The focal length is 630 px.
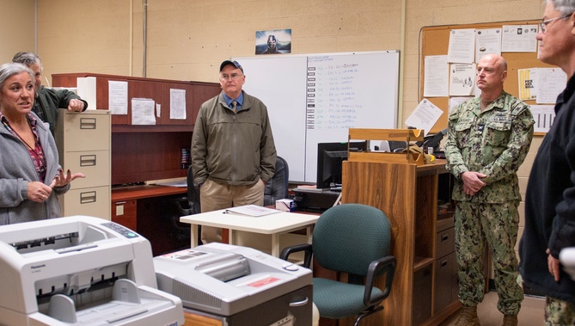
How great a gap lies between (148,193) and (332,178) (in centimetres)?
174

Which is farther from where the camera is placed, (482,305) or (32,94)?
(482,305)

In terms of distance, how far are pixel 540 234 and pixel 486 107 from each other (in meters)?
1.78

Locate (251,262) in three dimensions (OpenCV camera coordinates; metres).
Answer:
(-0.12, 0.33, 2.10)

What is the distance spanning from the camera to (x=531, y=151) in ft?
14.6

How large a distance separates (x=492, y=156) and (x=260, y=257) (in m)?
1.87

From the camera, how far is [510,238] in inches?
135

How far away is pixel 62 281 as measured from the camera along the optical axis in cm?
160

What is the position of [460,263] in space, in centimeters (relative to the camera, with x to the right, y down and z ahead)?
(101, 59, 359)

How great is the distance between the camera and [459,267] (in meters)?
3.62

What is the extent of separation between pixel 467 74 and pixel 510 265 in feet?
5.70

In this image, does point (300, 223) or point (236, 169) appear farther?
point (236, 169)

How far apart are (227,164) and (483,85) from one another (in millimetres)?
1860

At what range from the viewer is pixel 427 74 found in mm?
4836

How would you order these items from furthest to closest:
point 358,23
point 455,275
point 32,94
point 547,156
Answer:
point 358,23
point 455,275
point 32,94
point 547,156

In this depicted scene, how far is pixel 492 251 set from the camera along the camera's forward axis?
3522 millimetres

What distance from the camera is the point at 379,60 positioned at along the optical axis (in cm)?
506

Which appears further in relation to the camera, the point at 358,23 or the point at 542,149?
the point at 358,23

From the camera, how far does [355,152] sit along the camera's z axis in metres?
3.50

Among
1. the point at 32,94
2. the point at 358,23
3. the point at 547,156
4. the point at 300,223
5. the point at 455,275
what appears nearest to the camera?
the point at 547,156

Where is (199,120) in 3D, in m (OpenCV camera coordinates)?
(-0.62, -0.30, 4.53)

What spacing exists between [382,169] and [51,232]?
6.44 feet

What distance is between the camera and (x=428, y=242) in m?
3.64
